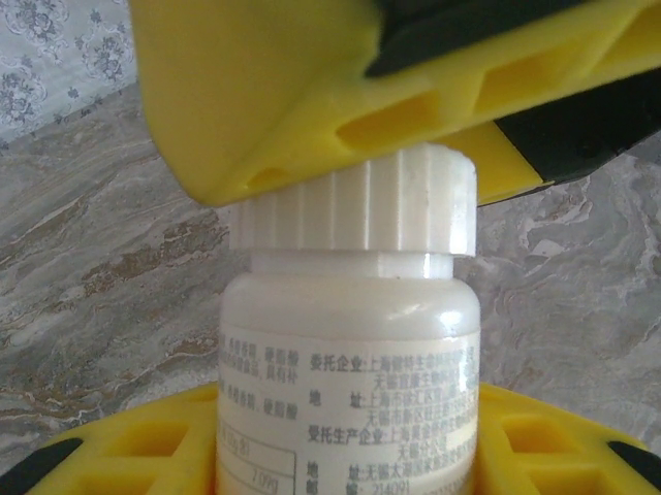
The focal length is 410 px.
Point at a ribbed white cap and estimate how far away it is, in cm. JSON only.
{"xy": [407, 200], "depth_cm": 5.4}
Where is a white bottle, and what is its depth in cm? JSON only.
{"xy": [349, 329], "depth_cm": 5.1}
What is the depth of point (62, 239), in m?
0.335
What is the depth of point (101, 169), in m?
0.397
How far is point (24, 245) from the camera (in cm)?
32.7
